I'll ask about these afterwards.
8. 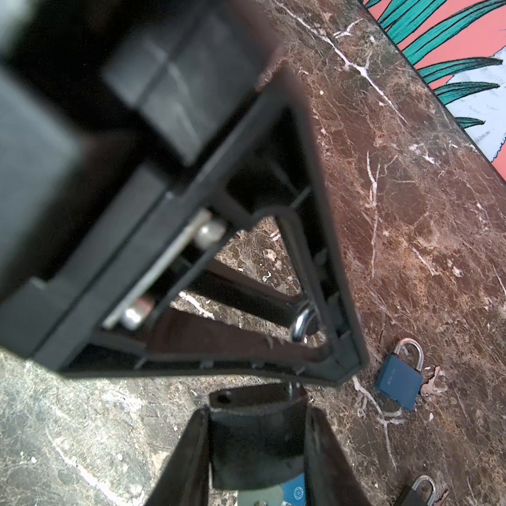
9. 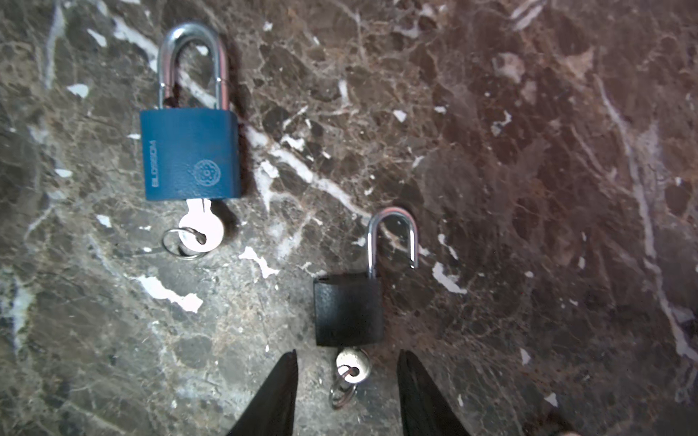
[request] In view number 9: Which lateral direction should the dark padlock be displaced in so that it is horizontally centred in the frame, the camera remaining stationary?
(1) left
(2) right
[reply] 2
